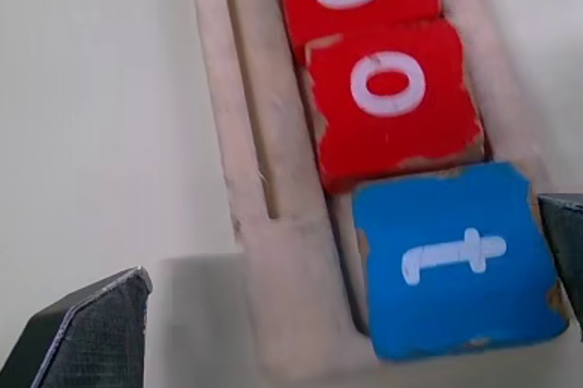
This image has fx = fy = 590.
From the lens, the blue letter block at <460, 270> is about 9.2 cm away.
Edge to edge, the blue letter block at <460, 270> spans 2.9 cm.
